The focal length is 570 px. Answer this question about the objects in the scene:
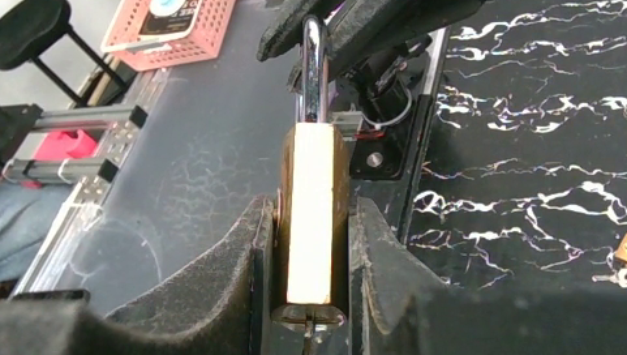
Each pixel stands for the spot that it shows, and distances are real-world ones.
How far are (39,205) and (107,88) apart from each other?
5.072 ft

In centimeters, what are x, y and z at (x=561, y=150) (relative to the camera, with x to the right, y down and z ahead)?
(26.1, -2.8, 58.0)

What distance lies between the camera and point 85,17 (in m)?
2.51

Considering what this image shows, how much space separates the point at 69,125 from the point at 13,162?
12.1 centimetres

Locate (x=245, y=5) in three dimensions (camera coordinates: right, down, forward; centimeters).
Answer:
(-12.2, -31.0, 101.2)

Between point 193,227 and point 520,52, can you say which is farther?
point 193,227

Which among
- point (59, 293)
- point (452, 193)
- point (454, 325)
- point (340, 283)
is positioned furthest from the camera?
point (59, 293)

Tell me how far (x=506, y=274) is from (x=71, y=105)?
2.14 metres

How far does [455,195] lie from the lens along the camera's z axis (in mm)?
610

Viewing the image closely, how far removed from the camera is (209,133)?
867mm

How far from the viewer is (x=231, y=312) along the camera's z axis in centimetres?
8.5

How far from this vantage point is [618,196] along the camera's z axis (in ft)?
1.73

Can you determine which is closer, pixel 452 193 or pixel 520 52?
pixel 452 193

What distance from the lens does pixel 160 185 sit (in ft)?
2.80

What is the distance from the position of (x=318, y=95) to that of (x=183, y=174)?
2.395 feet

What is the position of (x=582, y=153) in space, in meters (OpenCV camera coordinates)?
(0.277, -0.025, 0.566)

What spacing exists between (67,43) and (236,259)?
256.6 centimetres

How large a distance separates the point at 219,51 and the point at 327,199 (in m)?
0.89

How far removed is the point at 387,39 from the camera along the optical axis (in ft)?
0.57

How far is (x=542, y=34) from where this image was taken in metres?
0.67

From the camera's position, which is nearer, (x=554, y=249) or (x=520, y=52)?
(x=554, y=249)

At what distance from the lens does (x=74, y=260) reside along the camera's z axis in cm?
85.1

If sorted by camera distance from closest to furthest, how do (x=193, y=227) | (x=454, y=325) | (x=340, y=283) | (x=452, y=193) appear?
(x=454, y=325)
(x=340, y=283)
(x=452, y=193)
(x=193, y=227)
